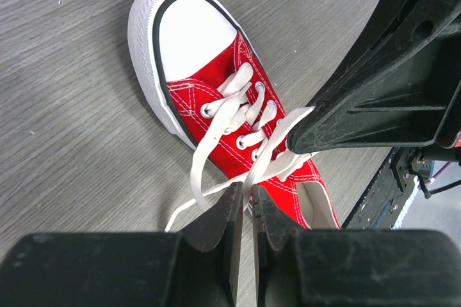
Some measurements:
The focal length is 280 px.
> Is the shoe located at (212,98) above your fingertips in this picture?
yes
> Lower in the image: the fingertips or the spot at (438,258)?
the spot at (438,258)
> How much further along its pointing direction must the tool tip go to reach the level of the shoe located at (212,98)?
5.8 centimetres
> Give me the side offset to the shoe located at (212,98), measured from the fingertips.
left: 2.1 centimetres
